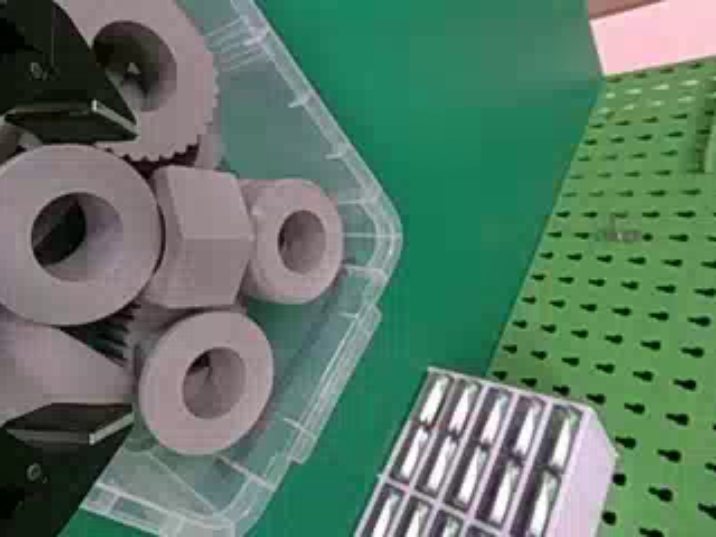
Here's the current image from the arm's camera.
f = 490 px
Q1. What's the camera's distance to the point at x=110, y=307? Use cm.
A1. ~28.3 centimetres

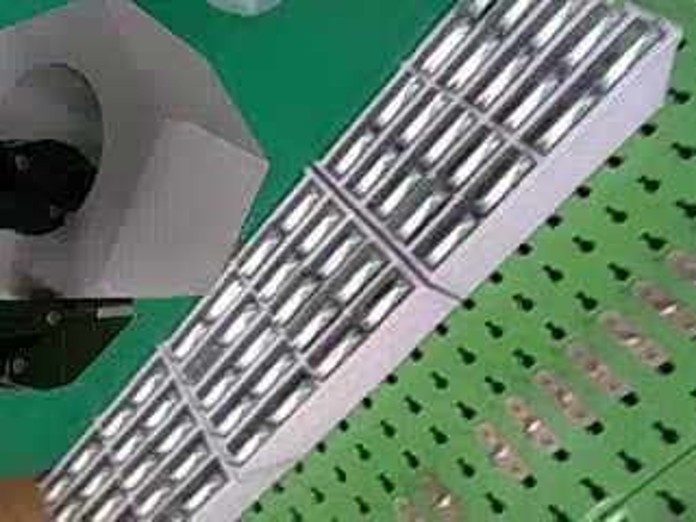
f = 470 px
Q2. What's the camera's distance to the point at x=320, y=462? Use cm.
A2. ~68.4 centimetres

